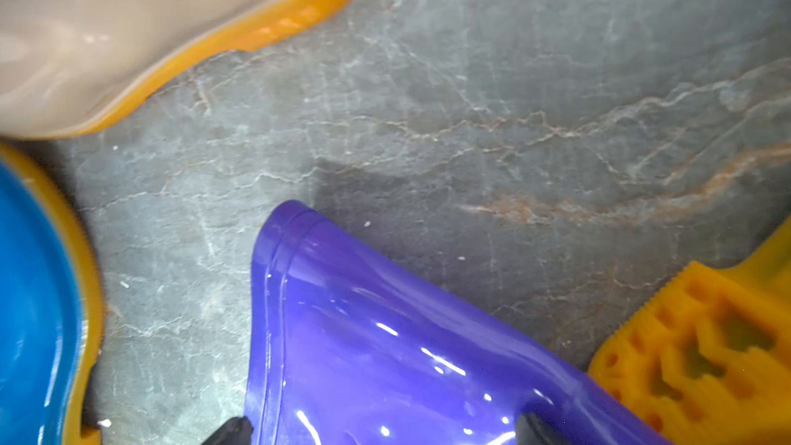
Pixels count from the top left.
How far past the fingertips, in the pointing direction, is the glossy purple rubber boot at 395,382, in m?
Around 0.027 m to go.

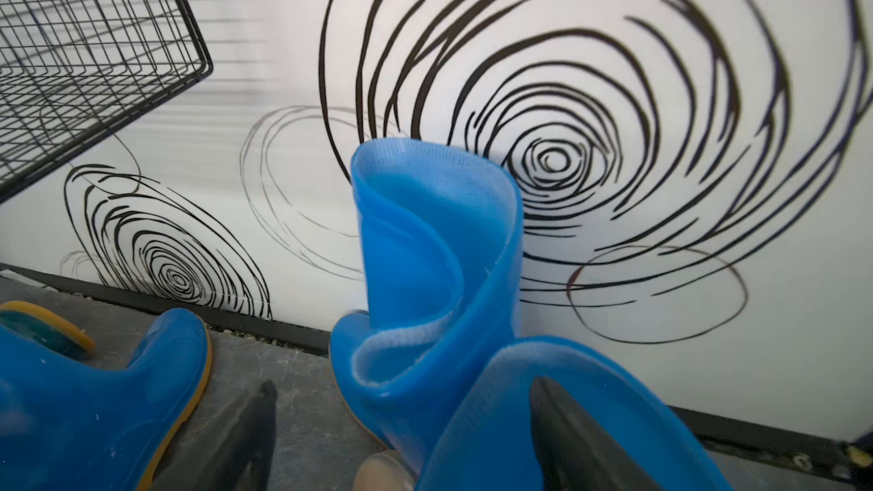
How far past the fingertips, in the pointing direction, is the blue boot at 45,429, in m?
Around 0.093 m to go.

